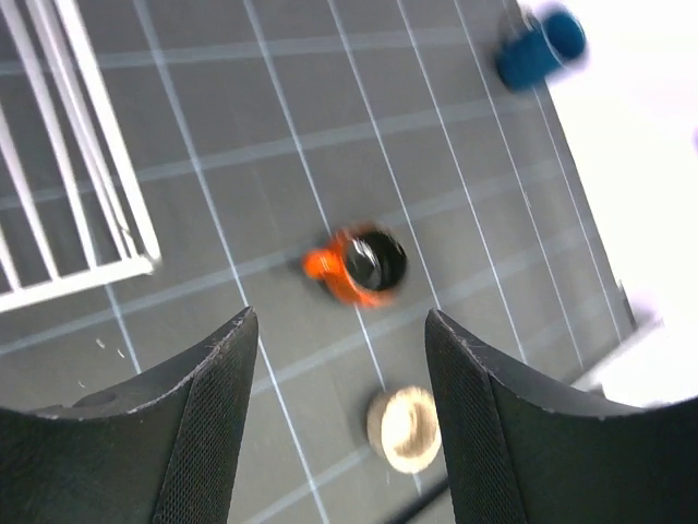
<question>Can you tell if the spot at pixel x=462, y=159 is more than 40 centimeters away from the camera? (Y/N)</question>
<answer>Y</answer>
